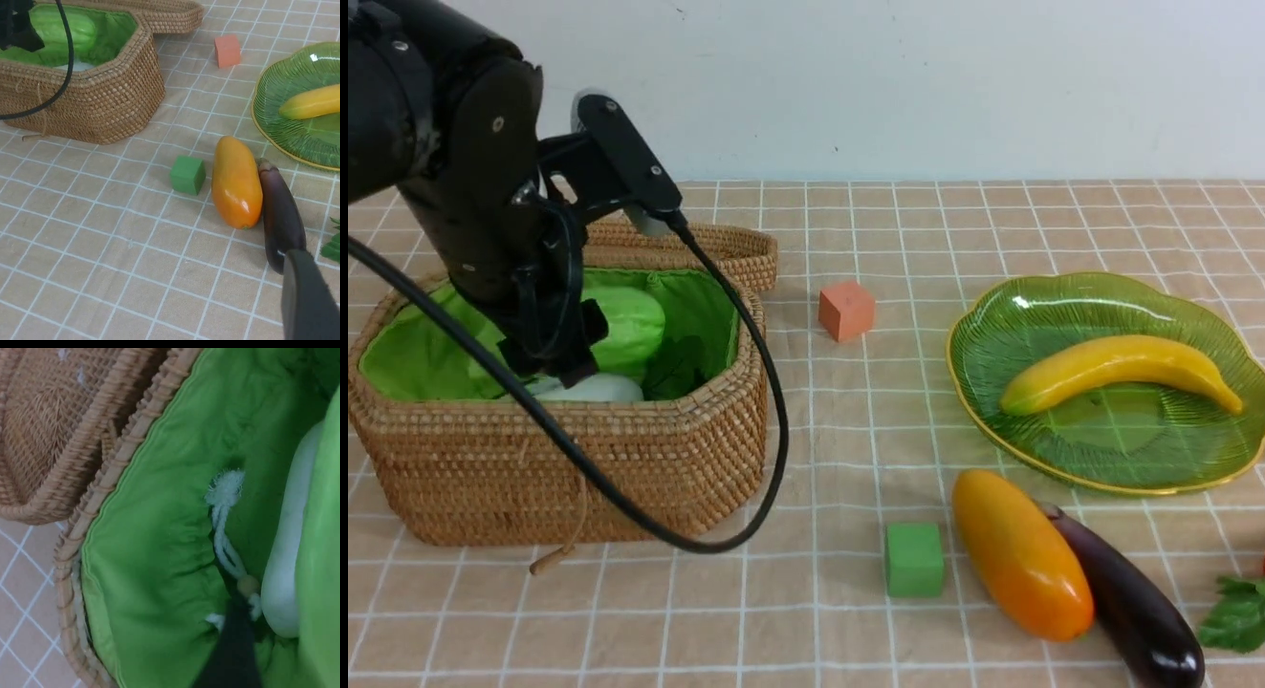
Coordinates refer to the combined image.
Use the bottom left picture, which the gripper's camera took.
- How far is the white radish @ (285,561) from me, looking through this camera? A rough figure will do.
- 0.20 meters
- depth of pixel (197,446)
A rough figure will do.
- 0.22 meters
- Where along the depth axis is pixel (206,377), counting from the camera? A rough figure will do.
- 0.17 meters
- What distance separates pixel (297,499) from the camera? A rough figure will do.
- 0.20 meters
